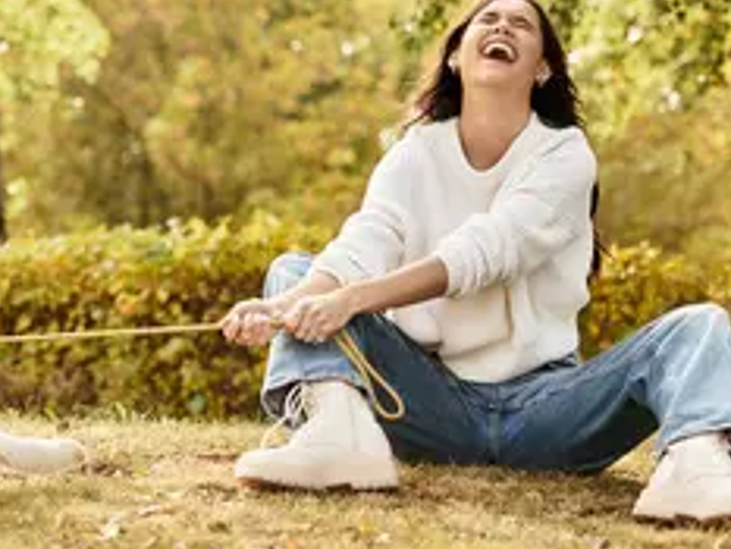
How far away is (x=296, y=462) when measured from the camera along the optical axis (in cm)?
548

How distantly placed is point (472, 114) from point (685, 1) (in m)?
6.14

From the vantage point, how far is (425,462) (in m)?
6.10

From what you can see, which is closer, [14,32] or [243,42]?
[14,32]

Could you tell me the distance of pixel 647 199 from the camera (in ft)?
75.8

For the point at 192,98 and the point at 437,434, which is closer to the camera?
the point at 437,434

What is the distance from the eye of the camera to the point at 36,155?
25.7 m

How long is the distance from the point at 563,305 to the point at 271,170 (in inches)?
727

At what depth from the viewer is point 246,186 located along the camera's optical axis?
2455 centimetres

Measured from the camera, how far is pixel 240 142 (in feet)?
79.5

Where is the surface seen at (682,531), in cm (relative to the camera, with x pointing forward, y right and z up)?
(518, 71, -58)

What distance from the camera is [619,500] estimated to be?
5.74 m

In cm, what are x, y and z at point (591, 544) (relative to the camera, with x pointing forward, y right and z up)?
(500, 49, -59)

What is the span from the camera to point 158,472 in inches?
238

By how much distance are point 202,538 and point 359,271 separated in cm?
103

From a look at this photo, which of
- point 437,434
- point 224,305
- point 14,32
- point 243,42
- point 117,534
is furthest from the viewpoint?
point 243,42

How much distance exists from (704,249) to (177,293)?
1249cm

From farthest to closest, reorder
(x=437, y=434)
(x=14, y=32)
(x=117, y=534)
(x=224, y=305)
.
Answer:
(x=14, y=32)
(x=224, y=305)
(x=437, y=434)
(x=117, y=534)

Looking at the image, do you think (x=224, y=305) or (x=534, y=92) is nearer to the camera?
(x=534, y=92)

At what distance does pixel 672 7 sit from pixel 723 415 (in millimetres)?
7088

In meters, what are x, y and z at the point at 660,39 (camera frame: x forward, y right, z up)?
(13.79, 1.77, 1.41)

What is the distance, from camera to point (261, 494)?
556 centimetres

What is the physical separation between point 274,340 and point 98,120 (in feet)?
65.5
